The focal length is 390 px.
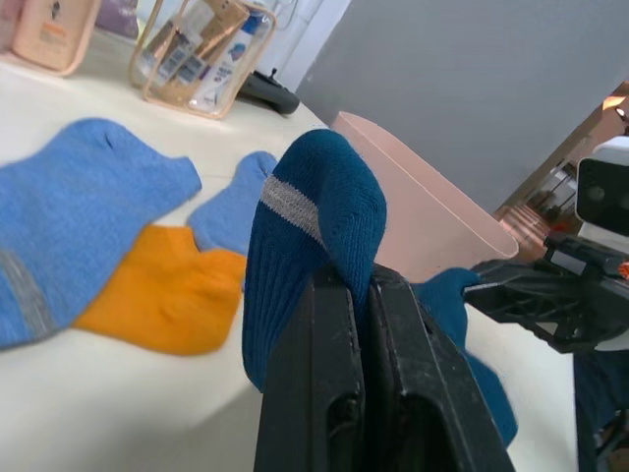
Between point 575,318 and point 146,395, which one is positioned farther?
point 575,318

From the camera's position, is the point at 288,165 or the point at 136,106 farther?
the point at 136,106

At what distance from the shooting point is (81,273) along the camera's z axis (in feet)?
0.611

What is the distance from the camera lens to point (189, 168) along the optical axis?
31.0cm

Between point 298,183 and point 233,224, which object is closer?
point 298,183

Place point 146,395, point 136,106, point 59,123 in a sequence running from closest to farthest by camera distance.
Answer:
point 146,395 → point 59,123 → point 136,106

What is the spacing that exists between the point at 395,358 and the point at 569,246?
0.196 m

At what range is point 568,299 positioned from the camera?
0.198 m

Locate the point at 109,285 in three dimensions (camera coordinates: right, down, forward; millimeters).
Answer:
(-104, 26, 196)

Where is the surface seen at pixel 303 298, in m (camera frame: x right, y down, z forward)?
(-0.002, 0.012, 0.073)

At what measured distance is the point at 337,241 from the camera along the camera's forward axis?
0.081 m

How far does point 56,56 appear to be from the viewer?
32.2cm

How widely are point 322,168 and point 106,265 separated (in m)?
0.156

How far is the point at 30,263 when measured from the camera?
0.171 metres

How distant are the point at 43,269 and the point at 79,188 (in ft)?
0.237

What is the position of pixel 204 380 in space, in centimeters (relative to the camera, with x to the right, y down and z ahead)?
(-5.4, 7.1, 19.0)

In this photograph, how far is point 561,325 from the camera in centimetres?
20.8

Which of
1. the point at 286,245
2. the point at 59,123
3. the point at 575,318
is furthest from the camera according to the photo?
the point at 59,123

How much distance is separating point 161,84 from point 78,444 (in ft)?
1.158

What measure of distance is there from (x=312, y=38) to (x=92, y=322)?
2.827 ft

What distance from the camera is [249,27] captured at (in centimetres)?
41.4

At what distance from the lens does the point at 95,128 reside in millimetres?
287

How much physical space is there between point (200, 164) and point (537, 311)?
0.297 meters
